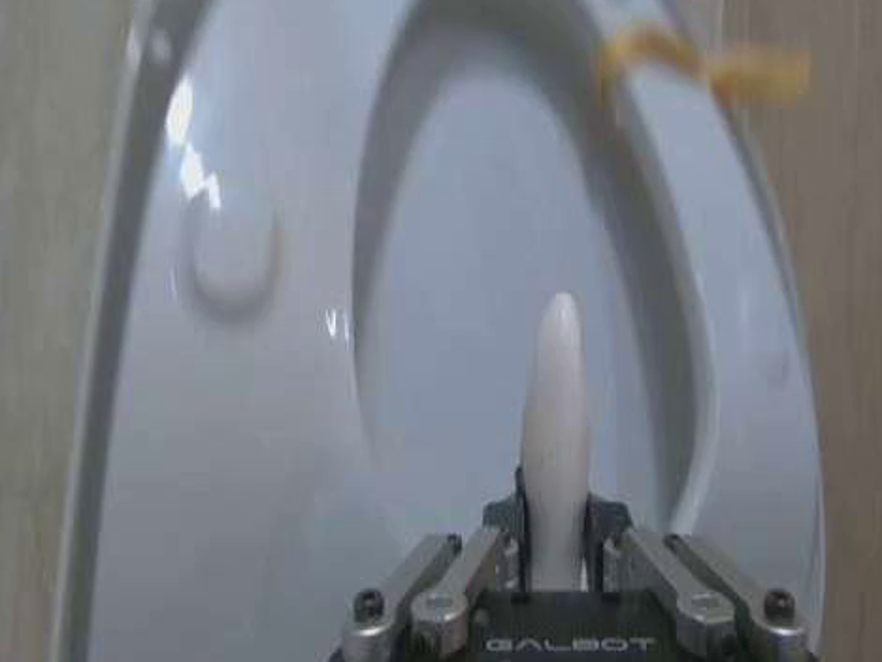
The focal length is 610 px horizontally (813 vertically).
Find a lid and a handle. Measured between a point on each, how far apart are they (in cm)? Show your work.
Lid: at (244, 434), depth ~ 21.8 cm
Handle: at (555, 415), depth ~ 18.8 cm
Offset in the image plane ~ 11.0 cm
Depth offset = 21.8 - 18.8 = 3.0 cm
Distance = sqrt(offset in the image plane**2 + depth offset**2) = sqrt(11.0**2 + 3.0**2) = 11.4 cm
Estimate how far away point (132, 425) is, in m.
0.210
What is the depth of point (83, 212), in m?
0.496
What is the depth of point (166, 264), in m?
0.218
